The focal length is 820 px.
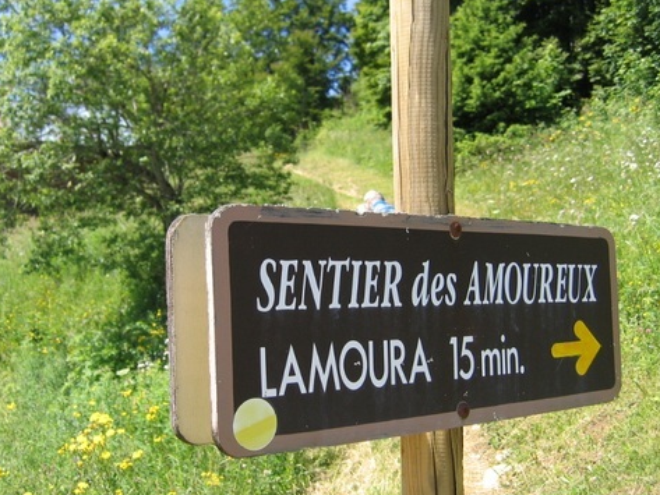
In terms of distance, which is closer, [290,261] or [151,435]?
[290,261]

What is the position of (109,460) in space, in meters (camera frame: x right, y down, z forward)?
(-1.71, 1.65, 6.36)

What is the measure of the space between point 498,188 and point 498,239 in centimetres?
1225

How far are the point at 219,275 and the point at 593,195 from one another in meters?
9.17

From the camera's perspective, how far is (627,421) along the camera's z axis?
4.98 m

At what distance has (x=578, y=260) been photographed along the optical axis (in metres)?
2.13

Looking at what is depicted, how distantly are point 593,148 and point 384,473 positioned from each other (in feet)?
27.3

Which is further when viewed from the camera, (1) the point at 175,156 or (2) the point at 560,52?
(2) the point at 560,52

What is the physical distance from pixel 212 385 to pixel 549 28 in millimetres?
22889

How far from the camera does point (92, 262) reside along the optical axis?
1311 centimetres

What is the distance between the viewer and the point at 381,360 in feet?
5.48

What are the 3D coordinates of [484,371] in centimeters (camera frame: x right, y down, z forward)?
(35, 28, 186)

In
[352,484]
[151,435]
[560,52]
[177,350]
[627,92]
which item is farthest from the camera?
[560,52]

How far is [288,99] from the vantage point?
13.0 m

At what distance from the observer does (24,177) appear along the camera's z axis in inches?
461

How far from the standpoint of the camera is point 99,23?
11.4 m

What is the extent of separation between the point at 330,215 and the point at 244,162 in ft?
39.4

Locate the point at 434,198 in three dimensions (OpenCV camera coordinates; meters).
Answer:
(0.25, -0.12, 2.00)

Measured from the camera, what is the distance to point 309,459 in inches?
251

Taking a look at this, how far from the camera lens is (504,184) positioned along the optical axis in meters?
13.8

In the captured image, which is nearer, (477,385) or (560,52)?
(477,385)

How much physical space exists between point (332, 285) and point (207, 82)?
1081 cm

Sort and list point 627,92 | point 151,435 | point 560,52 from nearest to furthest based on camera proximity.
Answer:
point 151,435 → point 627,92 → point 560,52
